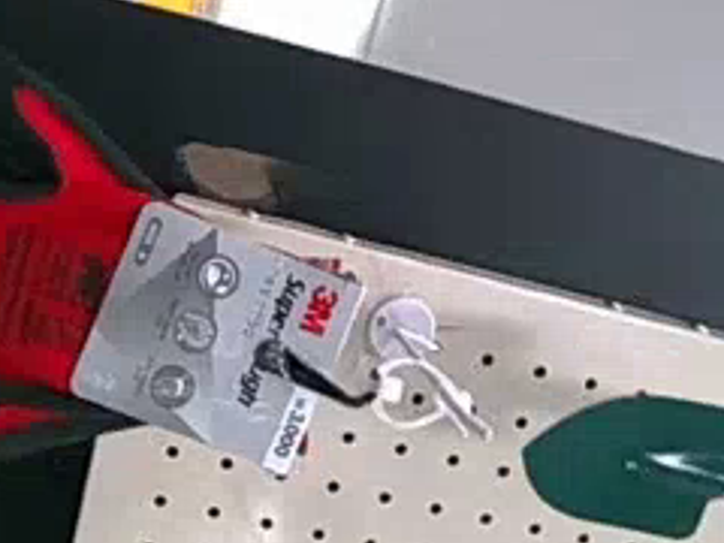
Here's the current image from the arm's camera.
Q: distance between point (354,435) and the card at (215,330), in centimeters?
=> Just about 13.8 centimeters.
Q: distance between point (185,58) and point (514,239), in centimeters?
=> Just about 21.0 centimeters.
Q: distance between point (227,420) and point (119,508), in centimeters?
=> Just about 14.2 centimeters.
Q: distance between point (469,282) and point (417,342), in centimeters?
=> Just about 3.9 centimeters.
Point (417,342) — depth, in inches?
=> Close to 13.2 inches.
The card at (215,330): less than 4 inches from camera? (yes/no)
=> No.
